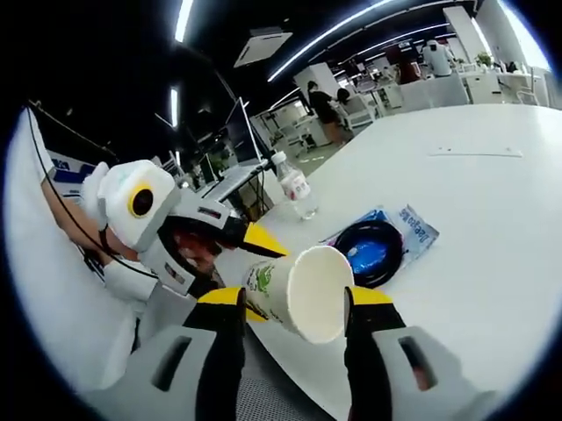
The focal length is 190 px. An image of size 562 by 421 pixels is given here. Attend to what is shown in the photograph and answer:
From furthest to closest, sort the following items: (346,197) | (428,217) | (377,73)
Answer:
1. (377,73)
2. (346,197)
3. (428,217)

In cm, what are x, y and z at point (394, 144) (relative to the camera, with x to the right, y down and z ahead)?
(38.2, -22.2, 57.2)

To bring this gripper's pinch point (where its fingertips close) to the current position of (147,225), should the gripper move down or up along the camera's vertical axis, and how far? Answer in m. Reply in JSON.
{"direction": "up", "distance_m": 0.038}

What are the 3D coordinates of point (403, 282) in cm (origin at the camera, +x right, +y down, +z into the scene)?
(15.1, 10.3, 19.7)

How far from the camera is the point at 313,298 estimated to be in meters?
0.105

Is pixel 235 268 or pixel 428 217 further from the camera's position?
pixel 235 268

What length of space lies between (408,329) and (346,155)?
29.00 inches

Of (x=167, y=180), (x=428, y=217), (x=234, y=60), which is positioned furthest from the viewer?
(x=234, y=60)

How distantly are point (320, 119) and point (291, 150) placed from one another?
150.3cm

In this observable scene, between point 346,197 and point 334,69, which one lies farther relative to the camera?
point 334,69

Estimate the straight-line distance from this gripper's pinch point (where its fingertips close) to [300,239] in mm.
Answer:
285

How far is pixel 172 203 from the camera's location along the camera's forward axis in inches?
6.09

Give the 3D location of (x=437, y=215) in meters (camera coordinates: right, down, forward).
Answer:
(0.255, 0.017, 0.244)

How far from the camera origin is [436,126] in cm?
50.4

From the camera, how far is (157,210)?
0.133 metres

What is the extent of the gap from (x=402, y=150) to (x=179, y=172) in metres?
4.861

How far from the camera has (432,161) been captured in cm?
36.4

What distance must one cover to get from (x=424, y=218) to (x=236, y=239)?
0.974ft

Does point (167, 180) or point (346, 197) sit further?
point (346, 197)

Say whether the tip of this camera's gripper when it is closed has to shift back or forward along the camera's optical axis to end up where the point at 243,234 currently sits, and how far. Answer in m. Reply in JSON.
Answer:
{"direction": "forward", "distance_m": 0.035}

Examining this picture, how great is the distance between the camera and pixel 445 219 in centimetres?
22.6

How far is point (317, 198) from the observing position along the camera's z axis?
53.5cm

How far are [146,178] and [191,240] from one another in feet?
0.308

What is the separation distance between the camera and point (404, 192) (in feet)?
1.128

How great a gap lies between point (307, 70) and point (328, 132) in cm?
240.4

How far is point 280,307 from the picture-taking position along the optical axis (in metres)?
0.101

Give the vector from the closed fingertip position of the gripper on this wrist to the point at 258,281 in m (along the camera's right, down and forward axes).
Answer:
(-0.035, 0.002, 0.002)
